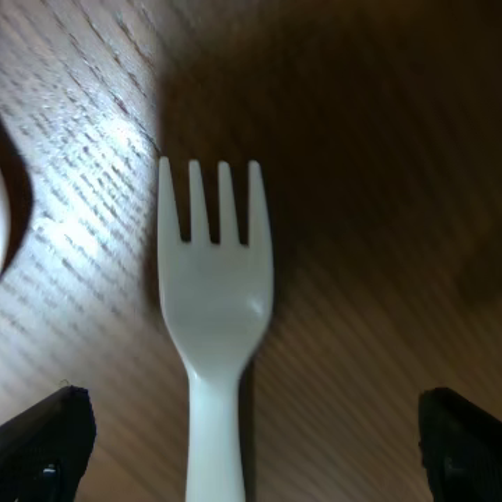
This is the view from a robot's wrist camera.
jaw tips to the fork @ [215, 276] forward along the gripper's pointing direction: 0.02 meters
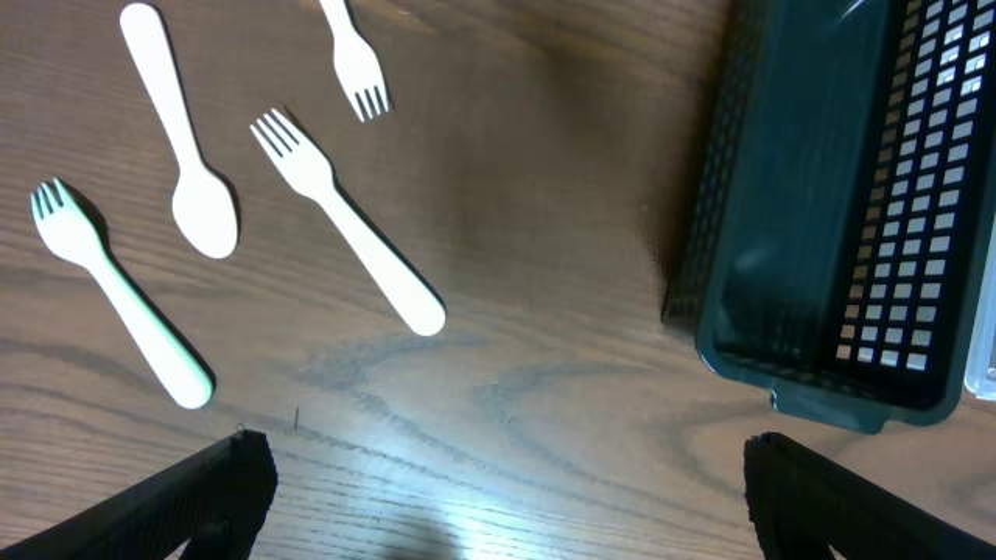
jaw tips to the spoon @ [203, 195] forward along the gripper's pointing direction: 0.22 meters
